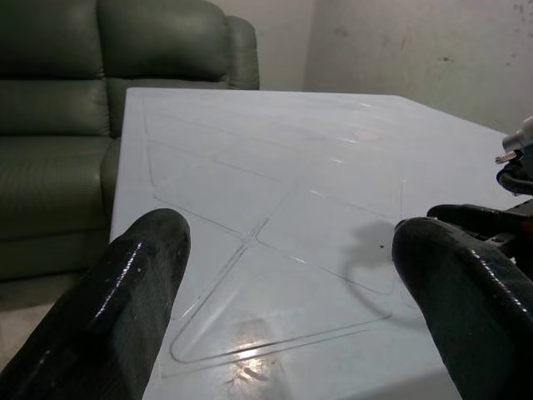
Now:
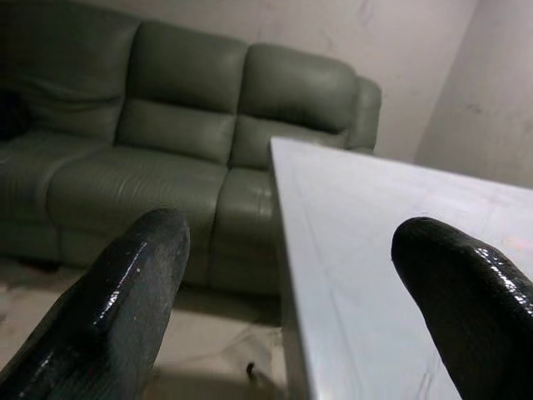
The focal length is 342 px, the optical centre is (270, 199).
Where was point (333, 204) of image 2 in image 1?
[183, 135]
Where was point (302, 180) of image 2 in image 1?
[154, 121]
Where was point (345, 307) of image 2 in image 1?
hidden
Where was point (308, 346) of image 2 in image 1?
hidden
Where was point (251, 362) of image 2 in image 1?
hidden
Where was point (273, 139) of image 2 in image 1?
[129, 89]
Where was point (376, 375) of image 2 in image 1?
hidden
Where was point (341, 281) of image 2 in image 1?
[168, 195]
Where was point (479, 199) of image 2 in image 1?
[339, 109]
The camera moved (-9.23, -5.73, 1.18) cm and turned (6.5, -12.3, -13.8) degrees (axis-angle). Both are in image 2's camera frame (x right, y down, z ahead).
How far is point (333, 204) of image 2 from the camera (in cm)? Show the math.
Same point in image 1: (183, 135)
Lens distortion: small
With the camera's turn undone = (183, 135) rotated by (-6.5, 12.3, 13.8) degrees = (271, 166)
Parallax in x = 271 - 333 = -62 px
Pixels from centre = 271 - 270 = 1 px
Depth = (focal length * move right - pixels from centre * move ahead) / parallax = (342 * (-9.23) - 1 * 1.18) / (-62) = (-3156.66 - 1.18) / (-62) = -3157.84 / (-62) = 50.9 cm
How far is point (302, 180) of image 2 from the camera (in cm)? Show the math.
Same point in image 1: (154, 121)
Lens distortion: small
With the camera's turn undone = (154, 121) rotated by (-6.5, 12.3, 13.8) degrees = (248, 148)
Parallax in x = 248 - 302 = -54 px
Pixels from centre = 248 - 270 = -22 px
Depth = (focal length * move right - pixels from centre * move ahead) / parallax = (342 * (-9.23) - (-22) * 1.18) / (-54) = (-3156.66 - (-25.96)) / (-54) = -3130.7 / (-54) = 58.0 cm
